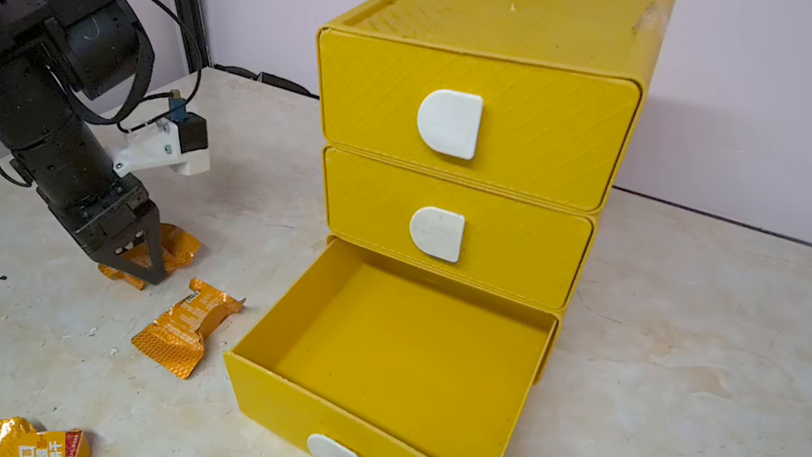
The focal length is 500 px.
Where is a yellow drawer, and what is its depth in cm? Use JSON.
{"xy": [389, 360], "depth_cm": 41.6}
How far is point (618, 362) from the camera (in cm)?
41.1
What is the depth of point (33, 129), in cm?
35.6
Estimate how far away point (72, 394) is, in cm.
39.8
